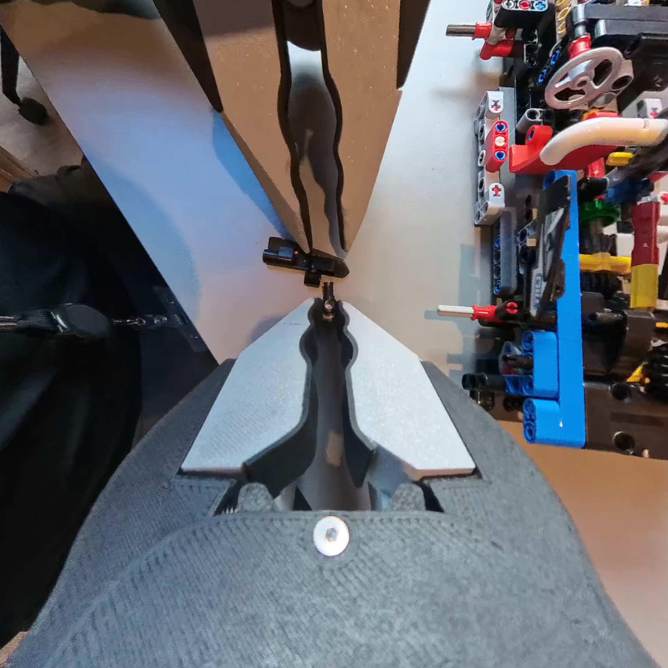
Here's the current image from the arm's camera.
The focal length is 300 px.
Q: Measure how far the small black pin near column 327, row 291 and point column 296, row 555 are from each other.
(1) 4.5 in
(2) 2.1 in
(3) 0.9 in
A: (1)
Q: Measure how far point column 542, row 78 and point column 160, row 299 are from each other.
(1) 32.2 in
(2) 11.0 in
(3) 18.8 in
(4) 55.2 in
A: (2)
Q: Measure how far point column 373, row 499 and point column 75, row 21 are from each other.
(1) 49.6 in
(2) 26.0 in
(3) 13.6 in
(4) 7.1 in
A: (3)
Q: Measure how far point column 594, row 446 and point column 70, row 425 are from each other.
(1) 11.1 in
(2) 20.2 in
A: (1)
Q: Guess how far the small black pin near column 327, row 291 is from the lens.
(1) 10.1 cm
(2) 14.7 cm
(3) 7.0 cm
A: (2)
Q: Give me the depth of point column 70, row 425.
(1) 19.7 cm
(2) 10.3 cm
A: (1)
